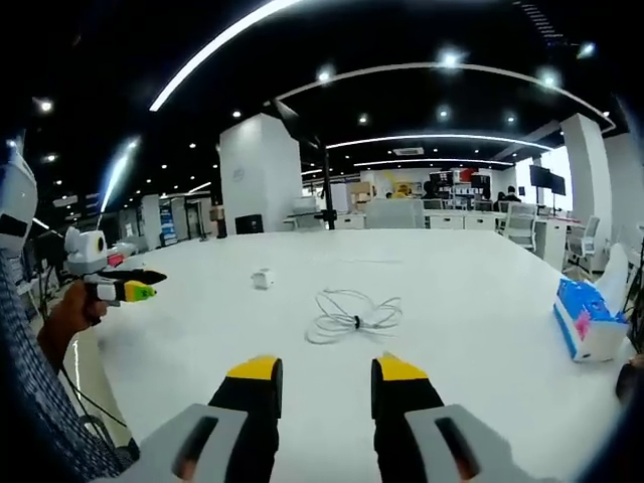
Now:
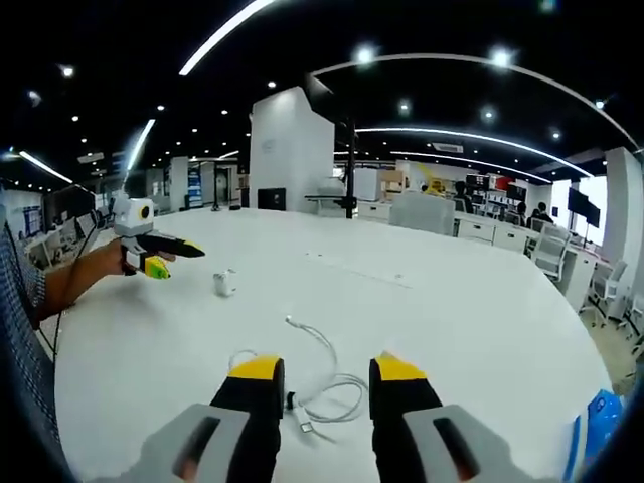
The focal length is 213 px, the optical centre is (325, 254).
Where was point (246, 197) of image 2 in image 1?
[223, 228]
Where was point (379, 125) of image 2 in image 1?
[342, 140]
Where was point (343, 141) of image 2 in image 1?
[307, 161]
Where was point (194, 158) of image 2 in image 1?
[164, 195]
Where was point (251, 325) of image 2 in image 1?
[299, 300]
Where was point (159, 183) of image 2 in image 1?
[132, 224]
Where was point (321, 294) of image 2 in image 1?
[339, 276]
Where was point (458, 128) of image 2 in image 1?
[416, 131]
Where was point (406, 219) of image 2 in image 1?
[381, 224]
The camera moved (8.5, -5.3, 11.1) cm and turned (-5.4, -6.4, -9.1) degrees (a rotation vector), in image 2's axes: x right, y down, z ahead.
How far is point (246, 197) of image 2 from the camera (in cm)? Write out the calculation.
Match in image 1: (223, 228)
Lens distortion: too large to triangulate
Depth by eye ~ 353.1 cm
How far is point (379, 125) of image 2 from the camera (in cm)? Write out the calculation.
Match in image 1: (342, 140)
Lens distortion: too large to triangulate
Depth by eye ~ 429.6 cm
